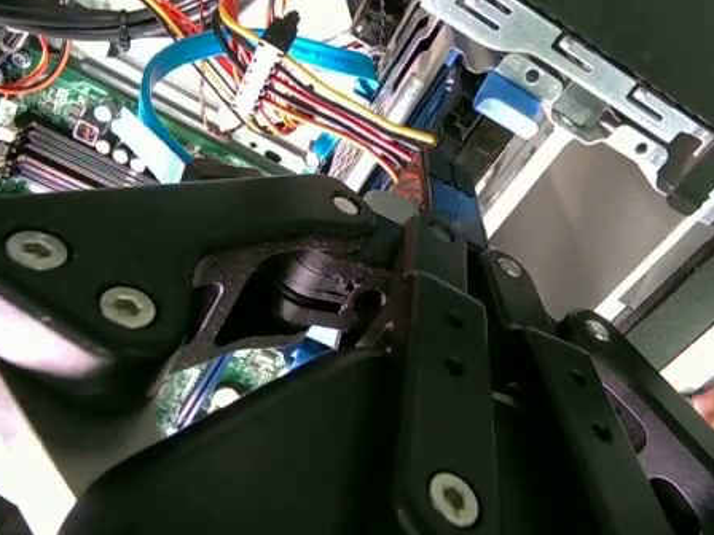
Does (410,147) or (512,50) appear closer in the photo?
(512,50)

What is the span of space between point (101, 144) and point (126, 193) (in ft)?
0.824

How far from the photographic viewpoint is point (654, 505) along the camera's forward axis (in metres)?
0.077

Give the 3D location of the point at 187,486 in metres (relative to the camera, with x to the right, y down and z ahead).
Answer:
(-0.016, 0.021, 0.063)

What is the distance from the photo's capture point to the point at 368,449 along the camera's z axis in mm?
76

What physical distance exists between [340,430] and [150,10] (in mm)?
224

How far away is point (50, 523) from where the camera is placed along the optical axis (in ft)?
0.231

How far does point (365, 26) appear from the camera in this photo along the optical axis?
26.6 cm

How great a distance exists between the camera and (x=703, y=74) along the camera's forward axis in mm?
132

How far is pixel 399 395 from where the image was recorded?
78 mm

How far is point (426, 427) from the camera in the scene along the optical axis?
72mm

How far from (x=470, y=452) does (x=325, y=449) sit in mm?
17

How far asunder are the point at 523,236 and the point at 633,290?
0.129 meters

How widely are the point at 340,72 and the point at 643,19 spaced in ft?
0.332

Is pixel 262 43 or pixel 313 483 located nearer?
pixel 313 483

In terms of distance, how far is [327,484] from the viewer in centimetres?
7.0

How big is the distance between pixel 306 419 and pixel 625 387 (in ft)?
0.206

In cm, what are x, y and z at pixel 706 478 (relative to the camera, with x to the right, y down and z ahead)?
(5.4, 3.3, 9.5)

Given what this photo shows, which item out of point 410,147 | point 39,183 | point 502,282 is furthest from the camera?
point 39,183

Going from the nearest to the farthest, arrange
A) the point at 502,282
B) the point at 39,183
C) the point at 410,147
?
the point at 502,282 → the point at 410,147 → the point at 39,183

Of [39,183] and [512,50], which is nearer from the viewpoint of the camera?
[512,50]

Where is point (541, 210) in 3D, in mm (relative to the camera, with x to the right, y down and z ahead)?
(87, -27, 293)

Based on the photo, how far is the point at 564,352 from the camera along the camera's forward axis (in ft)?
0.326
